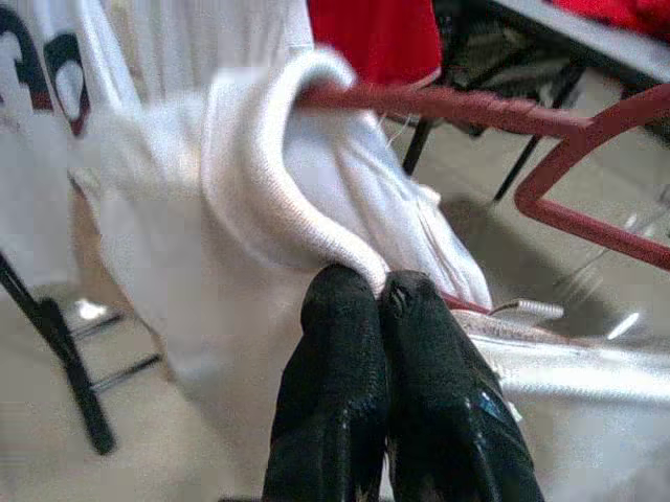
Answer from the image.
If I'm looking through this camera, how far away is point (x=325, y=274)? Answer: approx. 0.083 metres
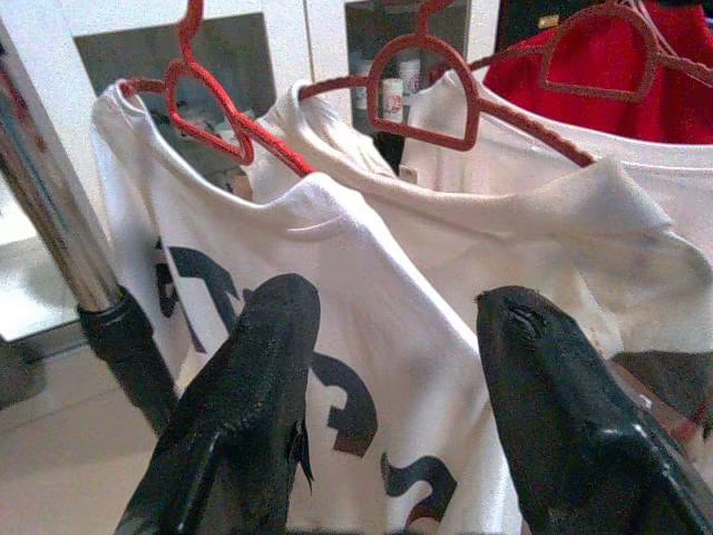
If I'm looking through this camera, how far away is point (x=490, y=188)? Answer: approx. 0.384 metres
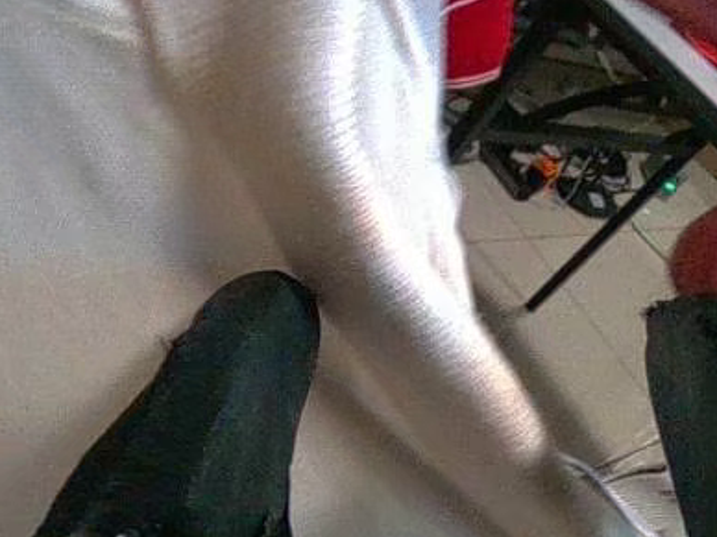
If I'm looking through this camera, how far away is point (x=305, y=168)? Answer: approx. 0.098 metres
